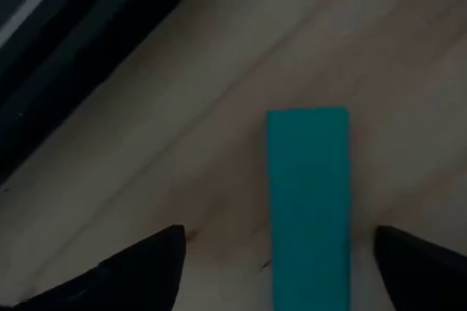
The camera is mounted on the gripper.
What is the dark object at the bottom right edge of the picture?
It is one of the gripper's fingers.
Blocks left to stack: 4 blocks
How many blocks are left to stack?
4 blocks
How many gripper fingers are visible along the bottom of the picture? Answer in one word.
Two
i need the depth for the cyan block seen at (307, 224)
approximately 10 cm
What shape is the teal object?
It is a long, narrow rectangle.
